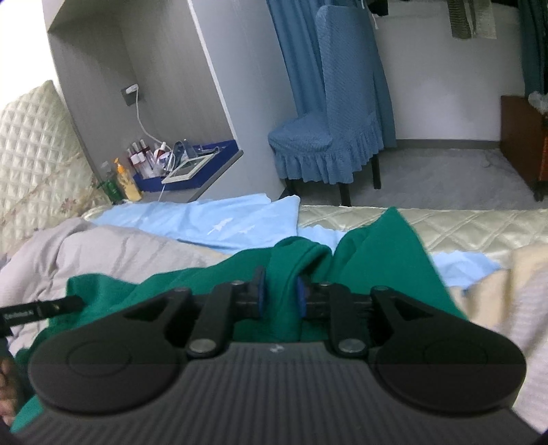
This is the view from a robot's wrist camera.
| sensor-to-point (x=447, y=116) distance | 1331 millimetres. |
| camera proximity point (x=120, y=172) vs point (x=140, y=133) | Point (x=120, y=172). |
| point (x=120, y=121) observed depth | 978 millimetres. |
| camera distance point (x=174, y=196) minus point (x=178, y=251) | 486 millimetres. |
| range to point (x=129, y=180) | 908 millimetres. |
